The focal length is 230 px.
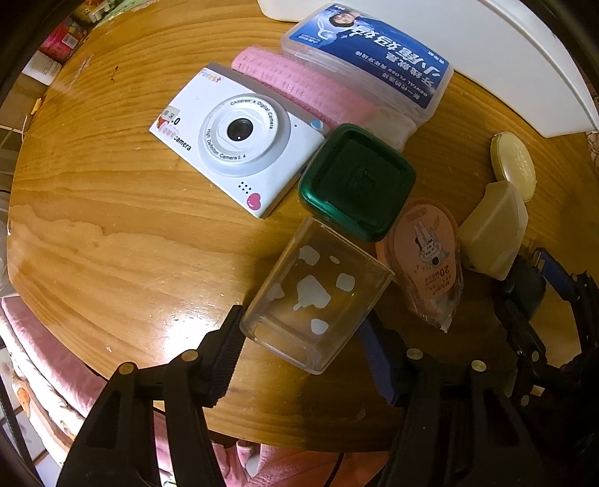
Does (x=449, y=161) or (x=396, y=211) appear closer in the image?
(x=396, y=211)

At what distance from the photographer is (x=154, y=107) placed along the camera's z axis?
114 mm

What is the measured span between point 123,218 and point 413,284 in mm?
179

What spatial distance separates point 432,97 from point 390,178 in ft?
0.20

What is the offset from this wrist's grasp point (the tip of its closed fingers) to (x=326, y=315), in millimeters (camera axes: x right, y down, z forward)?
(12, -5, -30)

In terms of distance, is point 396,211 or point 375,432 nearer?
point 396,211

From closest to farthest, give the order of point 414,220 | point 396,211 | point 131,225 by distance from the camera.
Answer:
point 396,211, point 414,220, point 131,225

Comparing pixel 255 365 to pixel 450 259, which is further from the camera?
pixel 255 365

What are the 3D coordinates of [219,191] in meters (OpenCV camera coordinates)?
(-0.044, -0.032, 0.118)

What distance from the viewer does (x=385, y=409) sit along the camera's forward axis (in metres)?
0.13

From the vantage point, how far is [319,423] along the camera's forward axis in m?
0.13

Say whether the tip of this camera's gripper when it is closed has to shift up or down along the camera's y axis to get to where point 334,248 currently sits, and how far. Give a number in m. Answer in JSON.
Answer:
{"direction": "up", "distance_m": 0.035}

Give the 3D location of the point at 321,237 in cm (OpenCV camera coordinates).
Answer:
(0.9, -0.6, 9.9)

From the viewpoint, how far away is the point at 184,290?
122 millimetres

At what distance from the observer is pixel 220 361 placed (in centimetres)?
7.6

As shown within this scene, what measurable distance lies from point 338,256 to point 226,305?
68 millimetres

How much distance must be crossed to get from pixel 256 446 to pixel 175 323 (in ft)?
0.39

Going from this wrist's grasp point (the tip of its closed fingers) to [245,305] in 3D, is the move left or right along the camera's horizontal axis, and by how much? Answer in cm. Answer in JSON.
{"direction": "left", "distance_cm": 3.0}

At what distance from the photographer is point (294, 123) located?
3.68 inches

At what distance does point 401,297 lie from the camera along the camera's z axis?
0.391ft

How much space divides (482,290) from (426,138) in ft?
0.35

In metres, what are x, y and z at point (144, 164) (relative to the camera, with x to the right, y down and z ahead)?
(-0.101, -0.056, 0.117)

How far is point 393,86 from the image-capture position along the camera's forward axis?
8.1 cm

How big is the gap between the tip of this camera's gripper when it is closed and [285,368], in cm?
3.7

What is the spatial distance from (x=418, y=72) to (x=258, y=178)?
10.0cm

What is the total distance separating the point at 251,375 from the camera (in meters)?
0.12

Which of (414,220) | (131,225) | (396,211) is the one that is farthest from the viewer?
(131,225)
